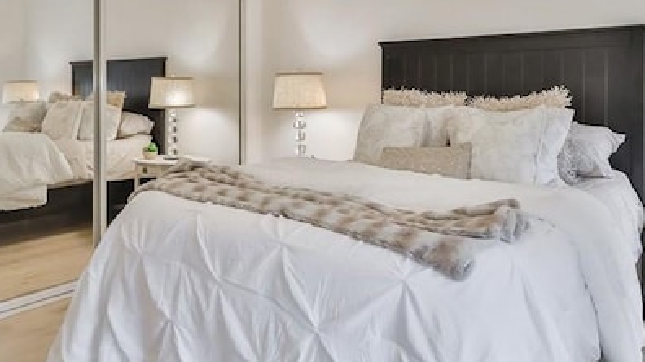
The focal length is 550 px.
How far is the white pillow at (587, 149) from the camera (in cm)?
264.6
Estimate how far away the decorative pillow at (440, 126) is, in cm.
293.6
